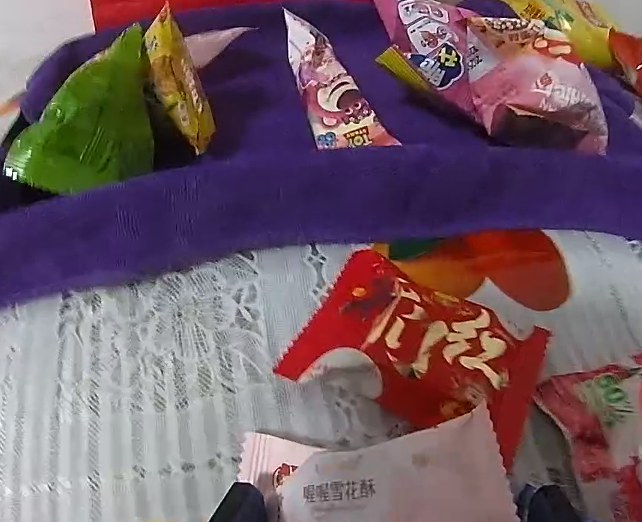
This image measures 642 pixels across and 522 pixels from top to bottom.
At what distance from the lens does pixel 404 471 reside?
0.106 meters

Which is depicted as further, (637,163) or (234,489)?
(637,163)

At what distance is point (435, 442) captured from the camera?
10.9 cm

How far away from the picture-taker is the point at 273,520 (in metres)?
0.109

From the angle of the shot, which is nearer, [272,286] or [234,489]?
[234,489]

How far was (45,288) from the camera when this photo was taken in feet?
0.505

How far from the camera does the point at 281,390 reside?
138 millimetres

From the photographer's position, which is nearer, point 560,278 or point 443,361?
point 443,361

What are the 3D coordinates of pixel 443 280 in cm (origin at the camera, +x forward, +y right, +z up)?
(16.4, 4.4, -0.7)

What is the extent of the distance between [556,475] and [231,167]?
0.146 metres

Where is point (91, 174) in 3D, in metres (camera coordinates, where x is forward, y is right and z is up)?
(0.154, -0.084, 0.036)

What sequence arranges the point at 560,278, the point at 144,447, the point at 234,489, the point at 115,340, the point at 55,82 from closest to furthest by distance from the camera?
the point at 234,489, the point at 144,447, the point at 115,340, the point at 560,278, the point at 55,82

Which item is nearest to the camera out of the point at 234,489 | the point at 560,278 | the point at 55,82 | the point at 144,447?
the point at 234,489

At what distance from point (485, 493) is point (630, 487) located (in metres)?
0.062

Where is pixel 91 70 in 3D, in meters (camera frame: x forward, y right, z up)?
(0.160, -0.094, 0.082)

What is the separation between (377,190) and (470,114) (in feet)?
0.308

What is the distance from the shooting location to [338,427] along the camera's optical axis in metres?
0.130

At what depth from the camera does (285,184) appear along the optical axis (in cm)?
15.7

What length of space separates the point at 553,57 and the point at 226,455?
8.02 inches

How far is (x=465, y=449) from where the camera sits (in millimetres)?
104

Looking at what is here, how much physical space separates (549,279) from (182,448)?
149 millimetres

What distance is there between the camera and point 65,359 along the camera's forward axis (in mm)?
143

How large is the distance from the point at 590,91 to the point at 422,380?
0.497ft
